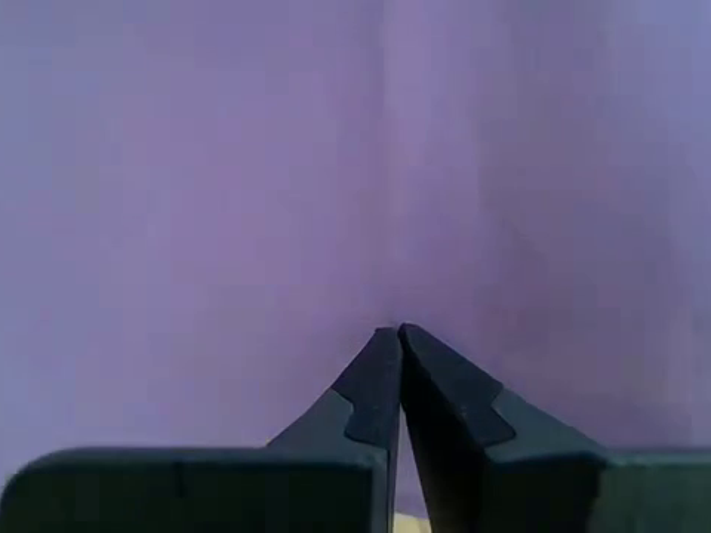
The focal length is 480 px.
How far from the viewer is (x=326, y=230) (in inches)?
4.94

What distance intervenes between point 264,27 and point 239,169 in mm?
39

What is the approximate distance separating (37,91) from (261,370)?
0.11 metres

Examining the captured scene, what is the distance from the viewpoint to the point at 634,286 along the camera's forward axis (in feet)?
0.35

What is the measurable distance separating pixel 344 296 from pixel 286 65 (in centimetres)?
6.4

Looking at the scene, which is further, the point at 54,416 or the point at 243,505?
the point at 54,416

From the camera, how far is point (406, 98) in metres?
0.12

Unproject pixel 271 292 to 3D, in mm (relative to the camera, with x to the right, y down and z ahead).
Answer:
(-22, 7, 127)

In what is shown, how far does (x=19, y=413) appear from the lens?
143 millimetres

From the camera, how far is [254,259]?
0.13 metres

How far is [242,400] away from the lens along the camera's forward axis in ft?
0.42

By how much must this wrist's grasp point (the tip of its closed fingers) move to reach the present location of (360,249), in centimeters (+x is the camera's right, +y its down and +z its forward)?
(-1.1, -2.3, 1.4)

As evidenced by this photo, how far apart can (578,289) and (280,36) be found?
10.1cm

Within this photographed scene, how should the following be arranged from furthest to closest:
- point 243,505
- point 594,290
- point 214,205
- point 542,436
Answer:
point 214,205, point 594,290, point 542,436, point 243,505

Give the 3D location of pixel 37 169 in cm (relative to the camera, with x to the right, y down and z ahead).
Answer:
(-9.5, -2.9, 14.4)

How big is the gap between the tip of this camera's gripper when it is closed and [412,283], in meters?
0.02

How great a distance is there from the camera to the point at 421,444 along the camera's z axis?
0.09 m

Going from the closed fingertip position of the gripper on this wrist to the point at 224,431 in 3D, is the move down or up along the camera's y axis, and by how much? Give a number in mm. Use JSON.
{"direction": "down", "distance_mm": 25}

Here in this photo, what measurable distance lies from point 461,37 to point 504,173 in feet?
0.12

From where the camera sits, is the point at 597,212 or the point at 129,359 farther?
the point at 129,359

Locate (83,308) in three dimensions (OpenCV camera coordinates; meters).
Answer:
(-0.079, 0.012, 0.140)

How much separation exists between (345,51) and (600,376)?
0.335 feet

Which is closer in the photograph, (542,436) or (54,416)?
(542,436)

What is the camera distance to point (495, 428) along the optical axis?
62mm

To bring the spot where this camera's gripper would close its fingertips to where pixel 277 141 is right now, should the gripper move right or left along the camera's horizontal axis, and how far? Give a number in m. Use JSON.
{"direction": "left", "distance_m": 0.033}

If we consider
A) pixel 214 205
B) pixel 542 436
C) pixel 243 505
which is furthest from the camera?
pixel 214 205

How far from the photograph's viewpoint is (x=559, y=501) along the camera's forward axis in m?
0.04
